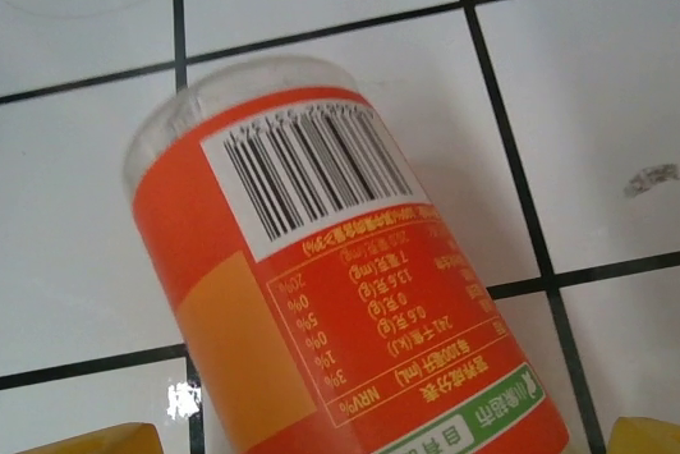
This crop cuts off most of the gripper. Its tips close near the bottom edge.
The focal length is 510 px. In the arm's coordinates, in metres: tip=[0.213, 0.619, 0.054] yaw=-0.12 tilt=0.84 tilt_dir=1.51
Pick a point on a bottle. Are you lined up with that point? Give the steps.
Bottle: at (396, 432)
Going straight down, the gripper lands at: (384, 448)
Offset right in the image ≈ 0.004 m
Offset up in the image ≈ 0.001 m
Image right, in the arm's axes = (cos(yaw), sin(yaw)) = (cos(-0.12), sin(-0.12)) = (0.993, -0.120)
Image up, in the arm's axes = (-sin(yaw), cos(yaw)) = (0.120, 0.993)
Move = offset right × image right + offset up × image up = 0.004 × (0.993, -0.120) + 0.001 × (0.120, 0.993) = (0.004, 0.001) m
New position = tip + move = (0.213, 0.619) + (0.004, 0.001) = (0.217, 0.620) m
Length of the move = √(0.004² + 0.001²) = 0.004 m
Lined up (within 0.02 m)? 0.004 < 0.02, so yes
